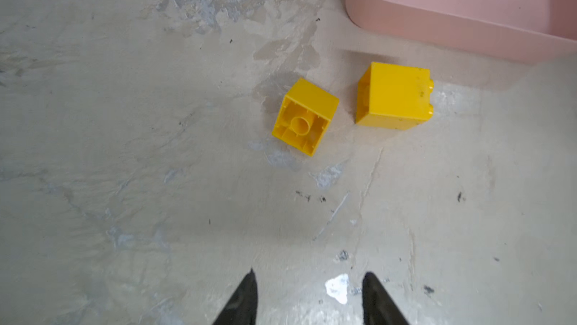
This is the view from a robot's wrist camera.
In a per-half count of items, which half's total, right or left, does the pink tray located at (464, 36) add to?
Right.
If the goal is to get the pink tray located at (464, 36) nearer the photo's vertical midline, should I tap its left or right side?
Right.
